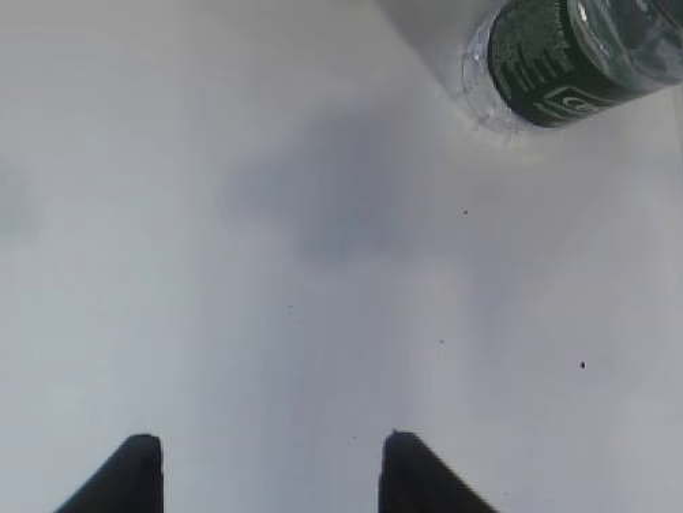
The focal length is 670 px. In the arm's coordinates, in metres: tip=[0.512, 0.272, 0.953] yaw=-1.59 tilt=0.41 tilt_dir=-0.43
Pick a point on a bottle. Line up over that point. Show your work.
Bottle: at (547, 62)
Where the gripper would land: (197, 379)
Offset right in the image ≈ 0.123 m
Offset up in the image ≈ 0.123 m
Image right, in the arm's axes = (cos(yaw), sin(yaw)) = (cos(-1.59), sin(-1.59)) = (-0.019, -1.000)
Image up, in the arm's axes = (-sin(yaw), cos(yaw)) = (1.000, -0.019)
Move = offset right × image right + offset up × image up = 0.123 × (-0.019, -1.000) + 0.123 × (1.000, -0.019) = (0.121, -0.125) m
Goal = tip + move = (0.512, 0.272) + (0.121, -0.125) = (0.633, 0.147) m
Length of the move = √(0.121² + (-0.125)²) = 0.174 m
Lined up to begin with (within 0.02 m)? 0.174 ≥ 0.02, so no
